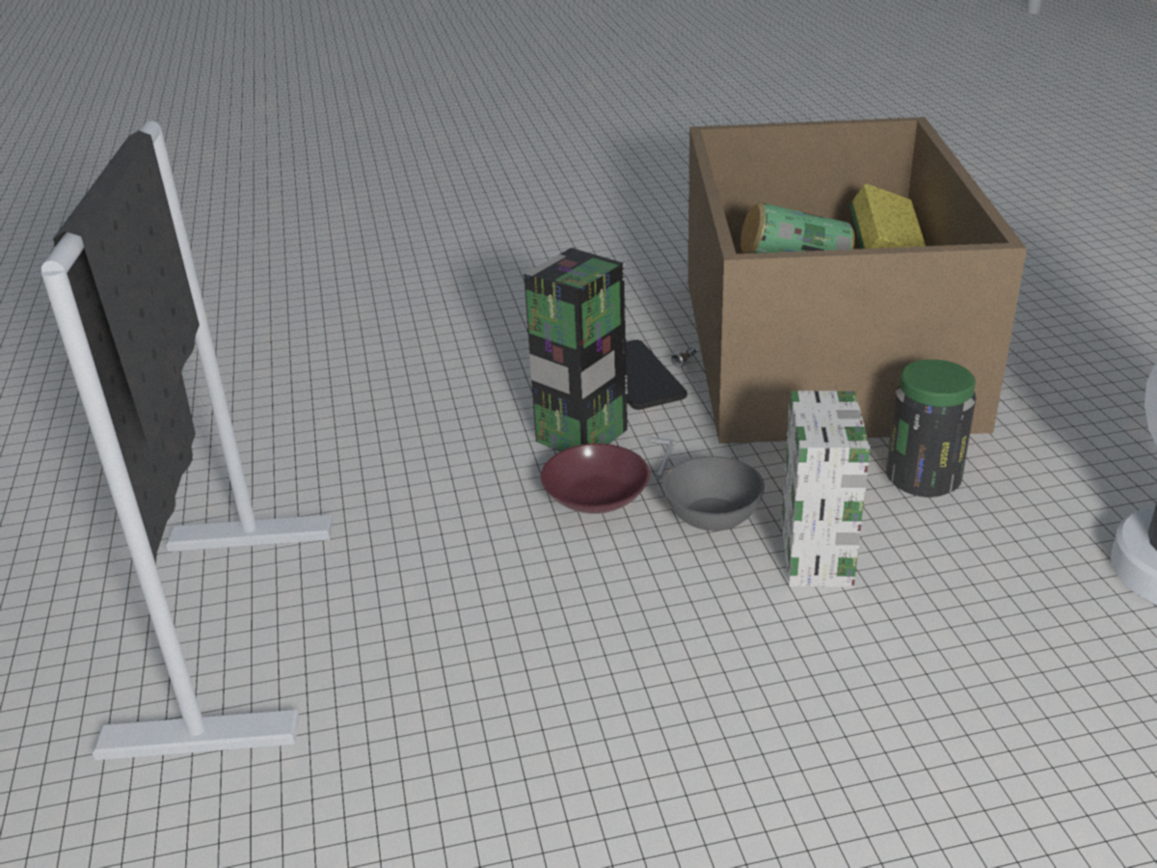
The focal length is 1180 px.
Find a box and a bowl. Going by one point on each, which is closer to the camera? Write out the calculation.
Box: at (823, 487), depth ≈ 103.4 cm
Bowl: at (595, 477), depth ≈ 124.9 cm
Comparison: 103.4 < 124.9
Answer: box
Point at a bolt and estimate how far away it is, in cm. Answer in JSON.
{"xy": [683, 357], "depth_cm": 143.1}
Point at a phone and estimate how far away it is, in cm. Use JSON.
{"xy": [649, 379], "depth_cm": 140.5}
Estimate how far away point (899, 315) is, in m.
1.215
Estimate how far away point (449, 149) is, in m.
2.116
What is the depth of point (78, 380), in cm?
77.5
